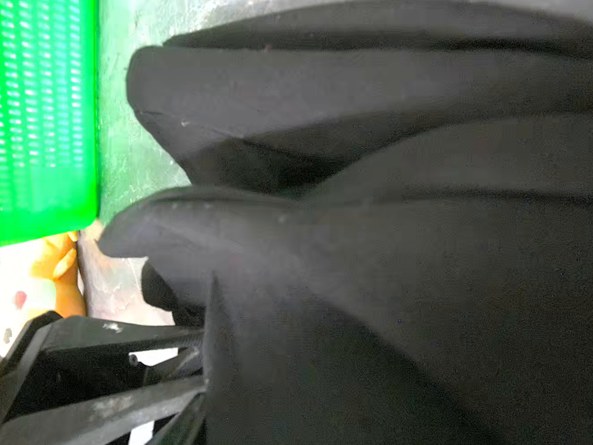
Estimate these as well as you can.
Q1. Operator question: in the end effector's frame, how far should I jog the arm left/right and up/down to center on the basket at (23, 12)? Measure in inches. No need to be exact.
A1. 9 inches to the left and 5 inches up

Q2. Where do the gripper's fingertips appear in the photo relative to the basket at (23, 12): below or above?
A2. below

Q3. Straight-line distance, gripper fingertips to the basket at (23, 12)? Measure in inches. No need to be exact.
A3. 14 inches

